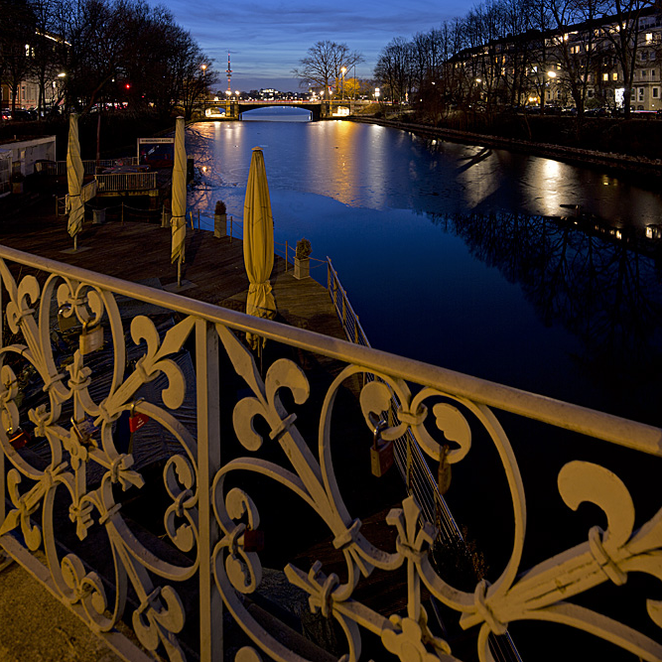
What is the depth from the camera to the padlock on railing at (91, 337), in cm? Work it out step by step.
Edge pixels: (99, 324), (82, 354)
Actual size across the line of sight ≈ 10.6 cm
Size in pixels = sqrt((99 - 82)^2 + (354 - 324)^2) = 34 px
Focal length ≈ 660 px
Depth = focal length * actual size / size in pixels = 660 * 10.6 / 34 = 205.8 cm
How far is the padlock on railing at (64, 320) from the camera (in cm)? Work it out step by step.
Edge pixels: (62, 305), (68, 331)
Actual size across the line of sight ≈ 8.1 cm
Size in pixels = sqrt((68 - 62)^2 + (331 - 305)^2) = 27 px
Depth = focal length * actual size / size in pixels = 660 * 8.1 / 27 = 198.0 cm
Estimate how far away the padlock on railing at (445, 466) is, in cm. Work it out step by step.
Edge pixels: (444, 444), (444, 494)
Actual size across the line of sight ≈ 9.8 cm
Size in pixels = 494 - 444 = 50 px
Depth = focal length * actual size / size in pixels = 660 * 9.8 / 50 = 129.4 cm
